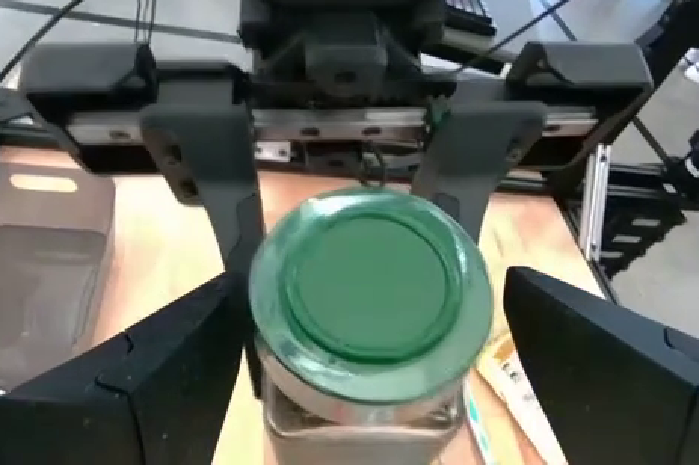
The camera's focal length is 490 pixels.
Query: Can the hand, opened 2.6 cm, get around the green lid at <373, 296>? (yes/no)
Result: no
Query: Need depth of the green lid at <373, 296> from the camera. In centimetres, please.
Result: about 8.7 cm
